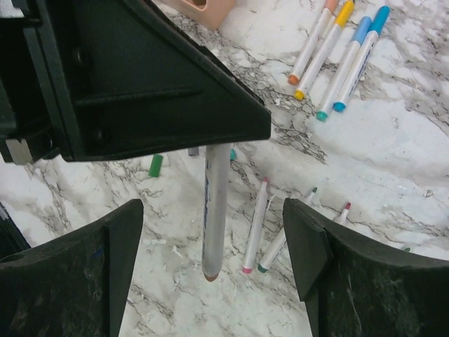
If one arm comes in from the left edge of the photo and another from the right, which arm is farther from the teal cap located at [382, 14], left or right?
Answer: Left.
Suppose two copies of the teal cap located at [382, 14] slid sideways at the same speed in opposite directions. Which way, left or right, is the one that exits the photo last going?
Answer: Left.
